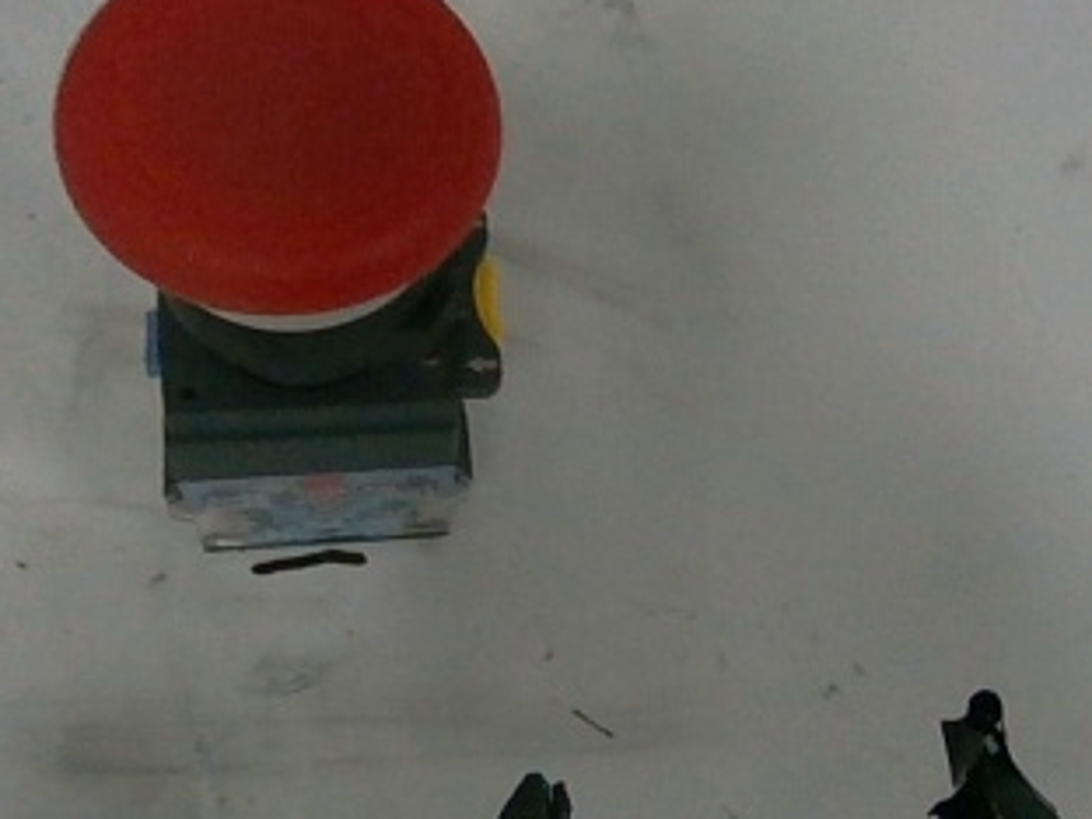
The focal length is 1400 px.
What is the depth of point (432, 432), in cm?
15.5
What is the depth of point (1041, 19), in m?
0.23
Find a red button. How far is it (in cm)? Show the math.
Position in the image: (278, 113)
Edges: (57, 127), (498, 127)
Span in the image = 498 - 57 = 441 px
True span: about 3.7 cm
Distance = focal length * true span / span in the image = 1400 * 3.7 / 441 = 11.7 cm
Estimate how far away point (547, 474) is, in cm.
19.1
